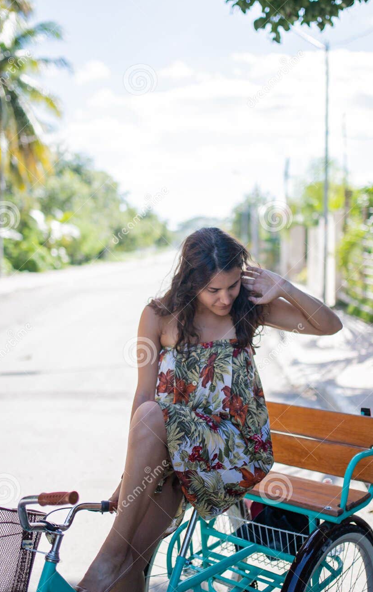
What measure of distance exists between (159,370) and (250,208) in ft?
185

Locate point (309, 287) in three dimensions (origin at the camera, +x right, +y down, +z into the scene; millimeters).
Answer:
(4407, -309, 24074)

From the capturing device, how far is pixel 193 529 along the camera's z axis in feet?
8.43

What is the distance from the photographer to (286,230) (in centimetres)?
3305

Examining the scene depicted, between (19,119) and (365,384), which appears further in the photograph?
(19,119)

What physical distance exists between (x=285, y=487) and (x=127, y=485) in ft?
2.44

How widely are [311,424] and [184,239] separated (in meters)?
0.98

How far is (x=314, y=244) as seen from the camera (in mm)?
22498

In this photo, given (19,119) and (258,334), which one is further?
(19,119)

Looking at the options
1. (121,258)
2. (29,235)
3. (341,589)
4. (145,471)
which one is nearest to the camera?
(145,471)

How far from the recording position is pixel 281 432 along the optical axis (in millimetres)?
3028

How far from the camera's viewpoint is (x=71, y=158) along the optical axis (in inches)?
2544

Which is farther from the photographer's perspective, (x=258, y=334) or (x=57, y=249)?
(x=57, y=249)

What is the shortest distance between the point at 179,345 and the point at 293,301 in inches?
20.2

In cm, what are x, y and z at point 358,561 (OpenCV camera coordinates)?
(67, 103, 262)

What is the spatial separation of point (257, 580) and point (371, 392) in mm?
5155

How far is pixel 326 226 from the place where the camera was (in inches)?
691

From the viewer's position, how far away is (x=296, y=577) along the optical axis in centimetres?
221

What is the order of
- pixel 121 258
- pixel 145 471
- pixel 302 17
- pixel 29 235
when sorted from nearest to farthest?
pixel 145 471 < pixel 302 17 < pixel 29 235 < pixel 121 258

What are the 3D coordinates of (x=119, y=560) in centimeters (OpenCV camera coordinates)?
(-21, 84, 216)

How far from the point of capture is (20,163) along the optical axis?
29.4m

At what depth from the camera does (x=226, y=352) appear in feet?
8.53

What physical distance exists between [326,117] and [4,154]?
626 inches
